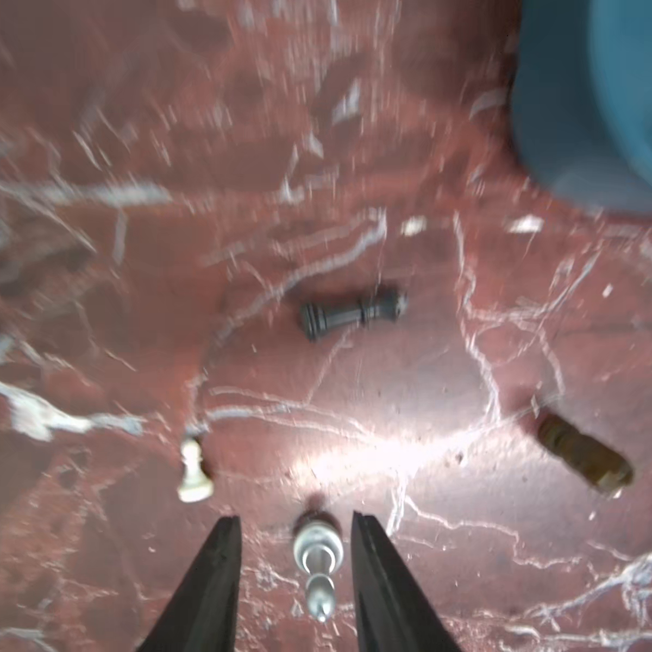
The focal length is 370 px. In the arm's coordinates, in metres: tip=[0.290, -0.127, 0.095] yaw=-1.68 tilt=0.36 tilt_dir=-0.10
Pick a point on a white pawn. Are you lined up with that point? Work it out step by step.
White pawn: at (194, 476)
Where the gripper would land: (295, 415)
Error right in the image ~ -0.048 m
Error up in the image ~ -0.026 m
Image right, in the arm's axes = (cos(yaw), sin(yaw)) = (cos(-1.68), sin(-1.68)) = (-0.109, -0.994)
Image up, in the arm's axes = (-sin(yaw), cos(yaw)) = (0.994, -0.109)
Move = error right * image right + error up * image up = -0.048 * (-0.109, -0.994) + (-0.026) * (0.994, -0.109) = (-0.021, 0.051) m
Target = tip + move = (0.290, -0.127) + (-0.021, 0.051) = (0.269, -0.076) m
Length of the move = sqrt((-0.021)**2 + 0.051**2) = 0.055 m
Lined up (within 0.02 m)? 0.055 >= 0.02, so no
